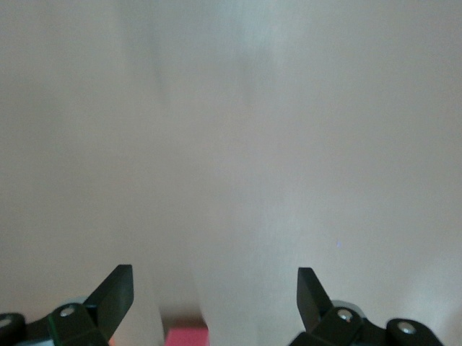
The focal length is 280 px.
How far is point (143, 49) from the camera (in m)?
0.335
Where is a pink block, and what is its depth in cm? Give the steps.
Pixel: (177, 333)
Edges: (167, 336), (208, 336)
Size in pixels = 208 - 167 = 41 px
Actual size ~ 6.0 cm
Distance = focal length * actual size / size in pixels = 280 * 6.0 / 41 = 41.0 cm
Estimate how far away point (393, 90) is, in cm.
33.2
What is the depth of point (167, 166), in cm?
36.5
